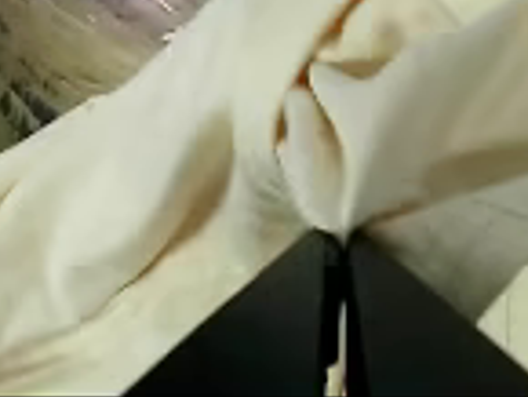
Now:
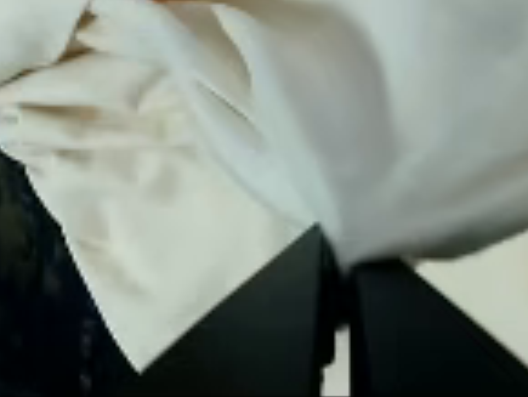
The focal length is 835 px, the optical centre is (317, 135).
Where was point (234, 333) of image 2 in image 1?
on the gripper
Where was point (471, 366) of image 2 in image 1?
on the gripper
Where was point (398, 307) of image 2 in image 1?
on the gripper
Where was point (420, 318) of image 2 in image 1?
on the gripper
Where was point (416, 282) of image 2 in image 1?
on the gripper
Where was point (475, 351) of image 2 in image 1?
on the gripper
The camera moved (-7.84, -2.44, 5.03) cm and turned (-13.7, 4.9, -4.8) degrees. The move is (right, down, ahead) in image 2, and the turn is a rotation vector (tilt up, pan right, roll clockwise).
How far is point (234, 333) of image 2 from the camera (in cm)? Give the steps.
Match in image 1: it moves with the camera, so can't triangulate
Estimated depth ≈ 11.2 cm
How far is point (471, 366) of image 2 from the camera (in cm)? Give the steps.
Match in image 1: it moves with the camera, so can't triangulate
Estimated depth ≈ 10.5 cm
